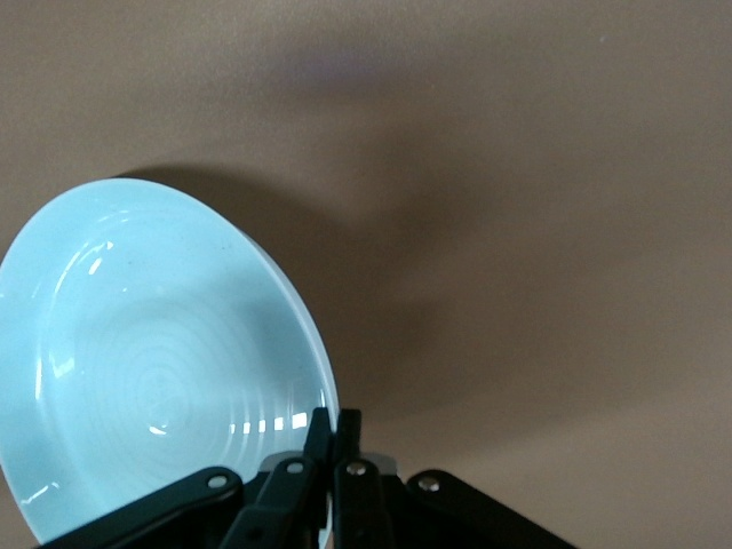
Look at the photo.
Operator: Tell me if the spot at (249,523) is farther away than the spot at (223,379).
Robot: nope
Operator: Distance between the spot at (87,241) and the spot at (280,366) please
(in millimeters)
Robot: approx. 94 mm
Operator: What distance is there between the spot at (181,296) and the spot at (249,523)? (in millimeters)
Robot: approx. 113 mm
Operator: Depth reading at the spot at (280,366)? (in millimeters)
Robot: approx. 178 mm
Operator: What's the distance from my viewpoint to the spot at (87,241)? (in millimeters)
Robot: approx. 179 mm
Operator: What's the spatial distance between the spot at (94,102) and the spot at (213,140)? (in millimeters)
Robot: approx. 48 mm
